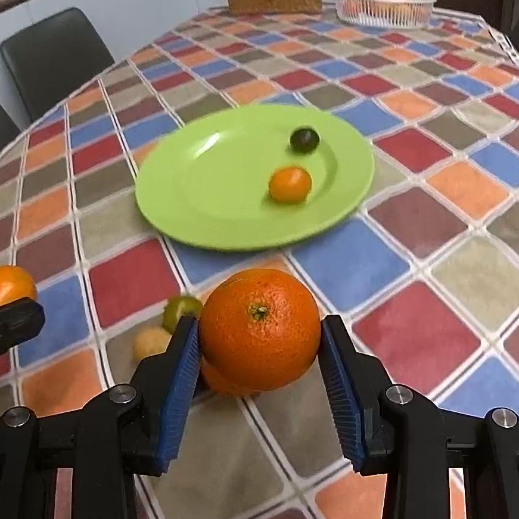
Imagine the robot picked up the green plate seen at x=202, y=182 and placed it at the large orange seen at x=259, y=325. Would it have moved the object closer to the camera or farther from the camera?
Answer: closer
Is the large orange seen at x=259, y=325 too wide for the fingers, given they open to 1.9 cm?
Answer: Yes.
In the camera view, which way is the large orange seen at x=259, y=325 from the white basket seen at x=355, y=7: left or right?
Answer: left
